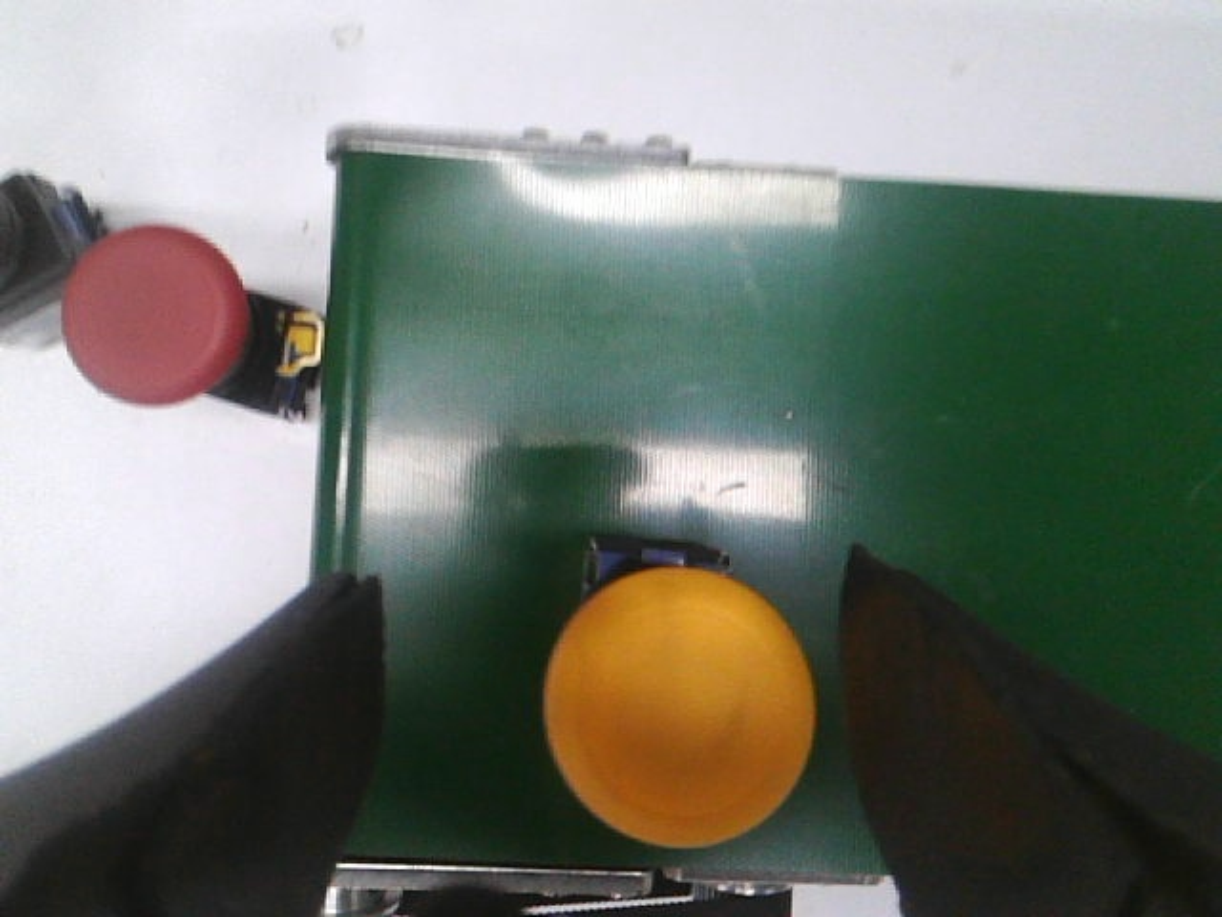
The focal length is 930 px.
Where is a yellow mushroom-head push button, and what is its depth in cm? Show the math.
Position in the image: (680, 686)
Opposite edges: (679, 568), (679, 847)
Size in the image = 847 − 568 = 279 px
Physical size ≈ 3.9 cm
Depth = focal length × physical size ÷ size in the image = 930 × 3.9 ÷ 279 = 13.0 cm
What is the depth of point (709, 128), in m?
0.279
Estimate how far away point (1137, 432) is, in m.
0.209
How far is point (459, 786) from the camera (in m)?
0.201
